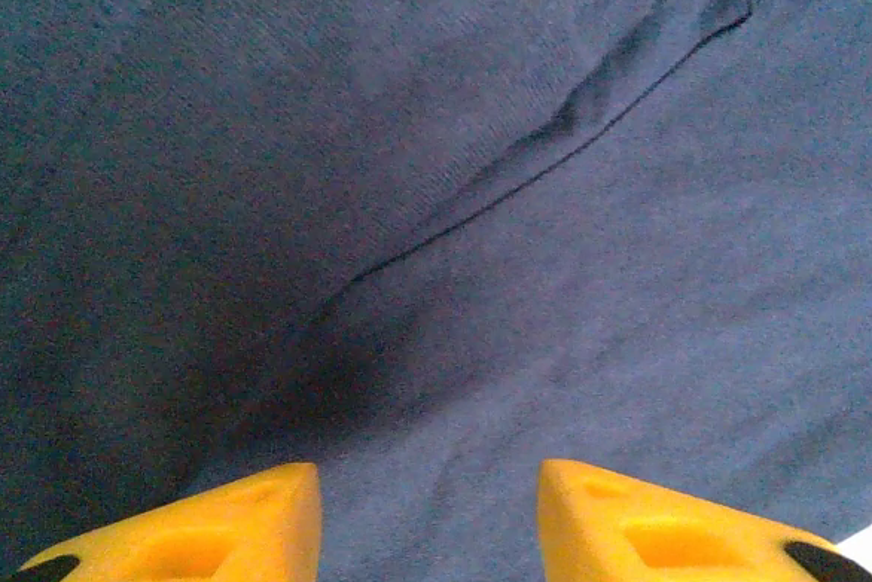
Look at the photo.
What planar move lines the claw up with the navy t-shirt at pixel (384, 140), no forward motion? Measure in centimetres. Format: JSON Positive means right and down. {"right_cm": -0.9, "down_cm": -4.5}
how far forward along the tool axis is the navy t-shirt at pixel (384, 140) relative to the finger tips
Measure in centimetres. Format: JSON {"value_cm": 4.7}
